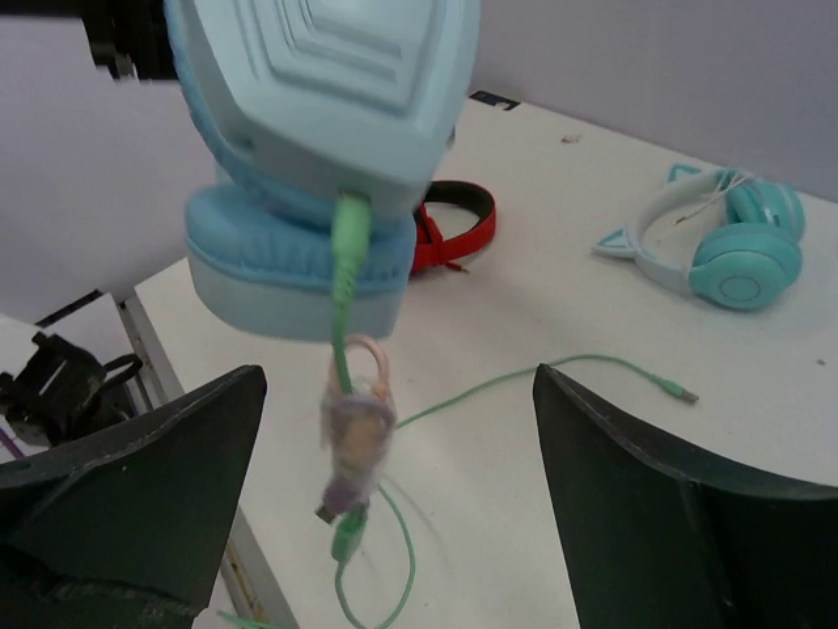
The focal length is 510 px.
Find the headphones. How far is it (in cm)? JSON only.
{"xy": [746, 261], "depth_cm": 45.8}
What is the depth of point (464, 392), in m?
0.511
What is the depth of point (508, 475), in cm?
44.5
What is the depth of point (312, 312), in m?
0.174
